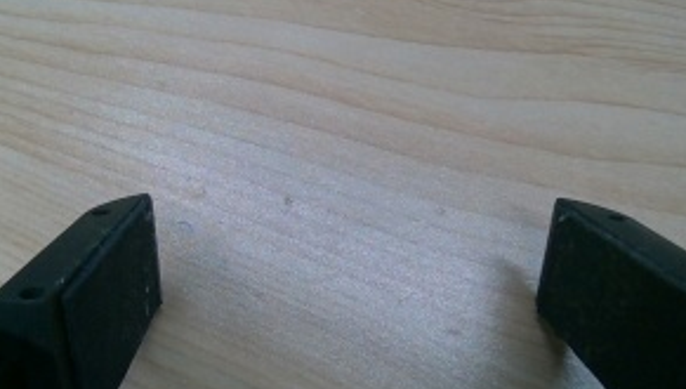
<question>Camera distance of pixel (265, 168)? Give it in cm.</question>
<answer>11.6</answer>
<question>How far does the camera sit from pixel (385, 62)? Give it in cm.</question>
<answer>13.3</answer>
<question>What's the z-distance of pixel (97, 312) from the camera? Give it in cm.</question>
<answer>6.2</answer>
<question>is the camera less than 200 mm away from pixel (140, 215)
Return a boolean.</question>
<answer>True</answer>
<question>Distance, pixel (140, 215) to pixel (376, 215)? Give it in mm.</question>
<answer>51</answer>
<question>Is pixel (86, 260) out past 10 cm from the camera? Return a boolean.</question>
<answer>False</answer>
